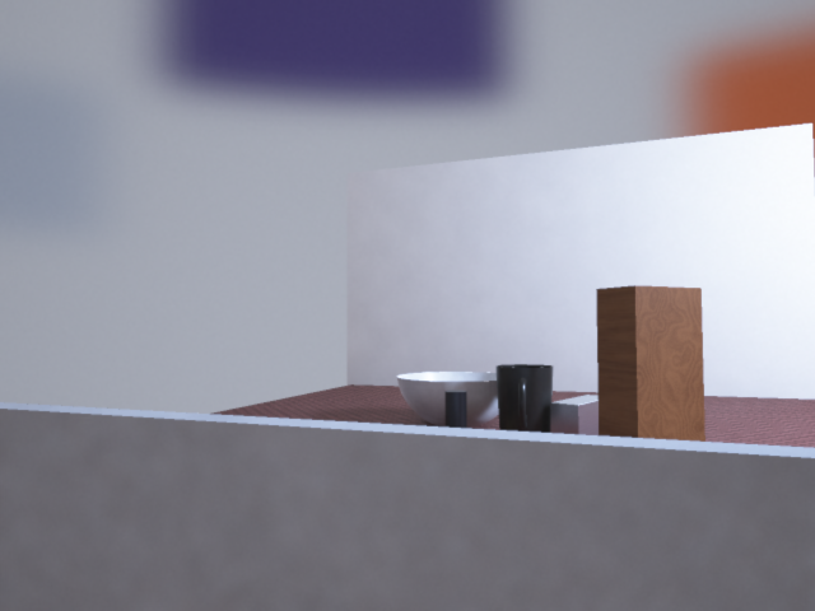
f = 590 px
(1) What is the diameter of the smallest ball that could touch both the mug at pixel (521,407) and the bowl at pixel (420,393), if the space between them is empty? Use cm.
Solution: 2
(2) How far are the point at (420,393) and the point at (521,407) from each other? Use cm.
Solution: 18
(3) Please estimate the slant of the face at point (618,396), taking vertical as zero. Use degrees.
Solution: 0
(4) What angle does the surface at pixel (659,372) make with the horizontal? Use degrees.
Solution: 90
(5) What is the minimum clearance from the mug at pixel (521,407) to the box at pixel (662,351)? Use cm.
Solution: 18
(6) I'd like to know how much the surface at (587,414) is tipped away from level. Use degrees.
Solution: 90
